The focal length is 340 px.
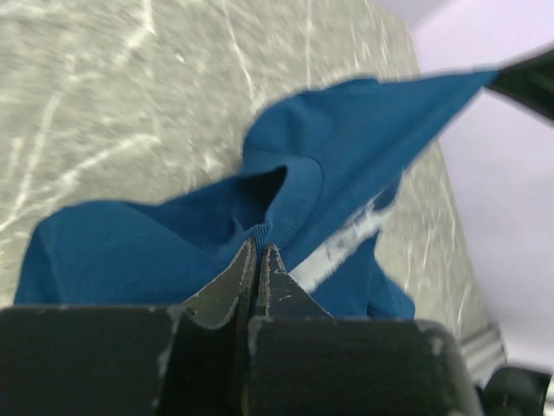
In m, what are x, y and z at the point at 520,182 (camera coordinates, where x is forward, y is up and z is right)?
(0.651, 0.054, 0.476)

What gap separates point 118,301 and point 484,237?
0.715m

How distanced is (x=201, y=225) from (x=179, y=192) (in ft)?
0.155

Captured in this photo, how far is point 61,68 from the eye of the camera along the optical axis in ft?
0.972

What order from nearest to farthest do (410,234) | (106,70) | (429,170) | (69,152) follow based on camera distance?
(69,152)
(106,70)
(410,234)
(429,170)

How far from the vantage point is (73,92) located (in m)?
0.298

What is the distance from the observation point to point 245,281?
99 mm

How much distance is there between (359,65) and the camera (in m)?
0.618

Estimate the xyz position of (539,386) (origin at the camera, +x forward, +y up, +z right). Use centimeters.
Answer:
(39.3, -20.7, 30.9)

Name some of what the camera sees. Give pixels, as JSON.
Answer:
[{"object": "cloth", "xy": [329, 165]}]

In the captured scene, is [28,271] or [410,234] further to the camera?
[410,234]

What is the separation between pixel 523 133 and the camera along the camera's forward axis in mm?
649

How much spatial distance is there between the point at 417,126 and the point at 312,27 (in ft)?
1.226

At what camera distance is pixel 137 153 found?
320mm

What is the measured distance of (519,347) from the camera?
65.8cm

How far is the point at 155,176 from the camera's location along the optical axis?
325 millimetres

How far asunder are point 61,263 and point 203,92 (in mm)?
237

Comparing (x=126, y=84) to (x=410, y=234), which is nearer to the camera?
(x=126, y=84)
